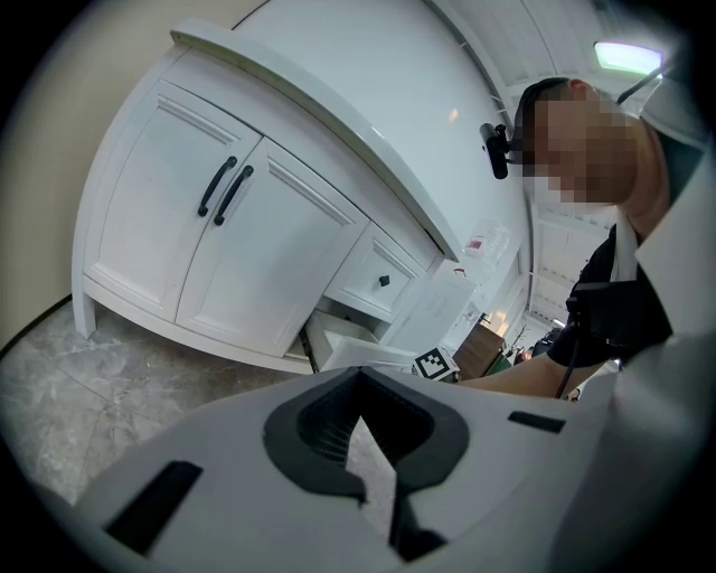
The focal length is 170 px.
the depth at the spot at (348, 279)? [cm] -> 44.0cm.
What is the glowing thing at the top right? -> It is a ceiling light.
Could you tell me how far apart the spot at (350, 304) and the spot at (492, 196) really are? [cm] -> 191.6cm.
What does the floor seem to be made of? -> Grey marble-look tile
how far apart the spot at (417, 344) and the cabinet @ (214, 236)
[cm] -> 112.0cm.
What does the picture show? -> A fisheye view over a gripper shows a white cabinet with black handles, a partly open drawer, and a person with a blurred face wearing a head-mounted device on the right.
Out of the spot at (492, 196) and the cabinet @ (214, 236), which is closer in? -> The cabinet @ (214, 236).
